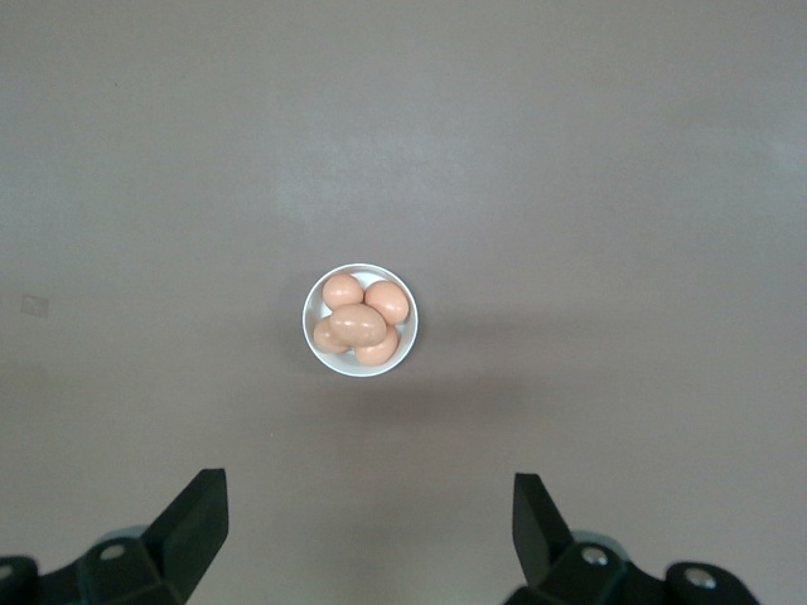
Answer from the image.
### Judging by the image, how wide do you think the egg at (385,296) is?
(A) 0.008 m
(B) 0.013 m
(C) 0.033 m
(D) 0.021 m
C

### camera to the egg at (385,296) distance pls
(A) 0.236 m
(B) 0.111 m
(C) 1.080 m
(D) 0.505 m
D

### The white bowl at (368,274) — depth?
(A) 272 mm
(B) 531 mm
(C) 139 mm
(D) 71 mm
B

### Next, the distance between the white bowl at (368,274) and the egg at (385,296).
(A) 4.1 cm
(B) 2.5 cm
A

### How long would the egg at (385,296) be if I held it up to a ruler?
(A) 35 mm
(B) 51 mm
B

